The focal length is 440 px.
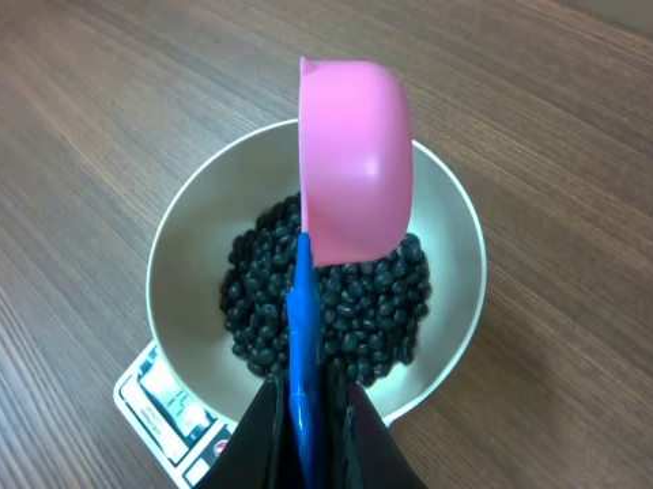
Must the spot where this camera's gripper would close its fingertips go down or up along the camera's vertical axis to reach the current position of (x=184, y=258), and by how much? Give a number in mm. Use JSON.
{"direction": "up", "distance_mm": 27}

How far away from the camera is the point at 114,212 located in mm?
371

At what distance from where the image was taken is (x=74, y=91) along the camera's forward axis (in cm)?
43.7

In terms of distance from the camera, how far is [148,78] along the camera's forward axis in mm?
425

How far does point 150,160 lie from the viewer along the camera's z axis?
38.6 centimetres

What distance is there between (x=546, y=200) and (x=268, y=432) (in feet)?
0.985

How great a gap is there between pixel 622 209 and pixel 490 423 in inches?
6.70

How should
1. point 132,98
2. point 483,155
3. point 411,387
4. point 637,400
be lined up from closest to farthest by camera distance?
point 411,387 < point 637,400 < point 483,155 < point 132,98

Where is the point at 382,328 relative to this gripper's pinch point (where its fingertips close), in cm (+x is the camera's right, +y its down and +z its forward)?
(3.4, 1.2, 15.0)

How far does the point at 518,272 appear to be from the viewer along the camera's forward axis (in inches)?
11.73

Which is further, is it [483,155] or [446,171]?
[483,155]

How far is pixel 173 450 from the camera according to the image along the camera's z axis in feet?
0.899

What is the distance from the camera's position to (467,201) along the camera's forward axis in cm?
21.0

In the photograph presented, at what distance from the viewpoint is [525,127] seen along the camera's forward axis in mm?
338

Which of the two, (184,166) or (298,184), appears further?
(184,166)

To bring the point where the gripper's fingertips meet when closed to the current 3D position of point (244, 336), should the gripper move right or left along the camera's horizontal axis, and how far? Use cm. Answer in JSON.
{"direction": "left", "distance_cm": 4.6}

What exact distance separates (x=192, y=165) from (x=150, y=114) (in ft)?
0.260

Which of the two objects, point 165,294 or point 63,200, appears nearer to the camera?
point 165,294

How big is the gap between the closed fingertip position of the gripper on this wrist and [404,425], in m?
0.202

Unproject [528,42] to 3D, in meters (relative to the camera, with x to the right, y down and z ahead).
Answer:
(0.168, -0.168, 0.368)

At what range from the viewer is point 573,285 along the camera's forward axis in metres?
0.289

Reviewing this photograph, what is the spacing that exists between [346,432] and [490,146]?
1.016 ft

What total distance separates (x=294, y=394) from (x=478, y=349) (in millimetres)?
231

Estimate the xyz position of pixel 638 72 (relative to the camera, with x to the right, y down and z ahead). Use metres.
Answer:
(0.239, -0.132, 0.340)

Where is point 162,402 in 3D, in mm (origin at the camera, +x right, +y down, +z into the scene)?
(-107, 104, 285)

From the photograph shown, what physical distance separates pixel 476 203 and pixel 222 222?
18.1cm

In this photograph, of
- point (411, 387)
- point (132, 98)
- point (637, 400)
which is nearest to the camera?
point (411, 387)
